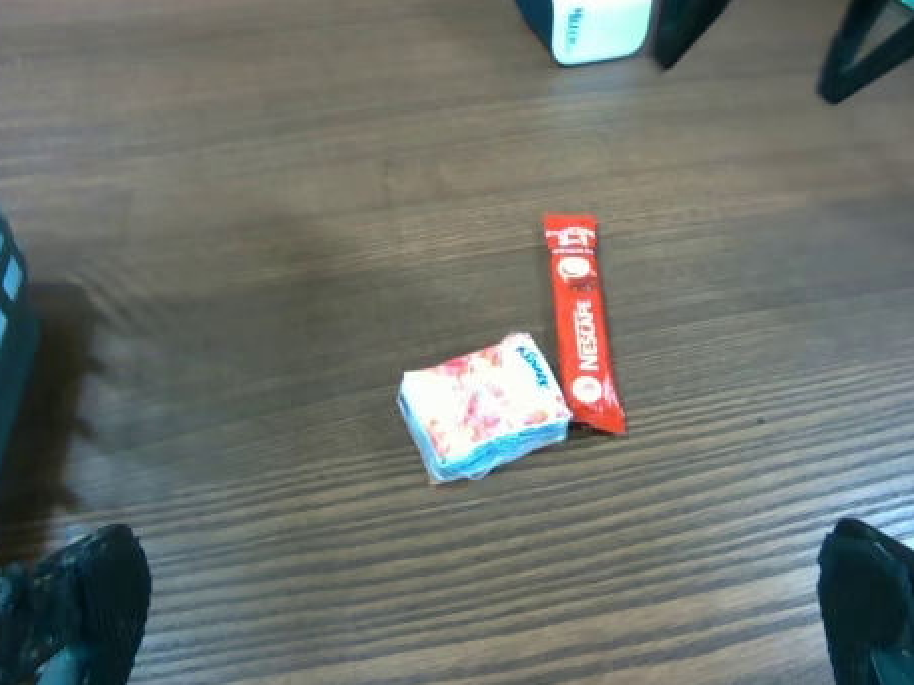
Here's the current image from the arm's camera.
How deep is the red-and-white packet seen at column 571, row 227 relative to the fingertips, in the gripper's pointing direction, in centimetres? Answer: 32.3
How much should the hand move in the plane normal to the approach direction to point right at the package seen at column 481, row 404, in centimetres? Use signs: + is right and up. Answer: (-0.2, -9.3)
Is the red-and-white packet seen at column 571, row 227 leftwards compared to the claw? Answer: No
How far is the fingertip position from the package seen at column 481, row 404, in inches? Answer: 8.2
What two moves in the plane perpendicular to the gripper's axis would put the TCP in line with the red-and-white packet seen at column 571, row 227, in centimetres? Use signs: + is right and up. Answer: (5.3, -5.0)
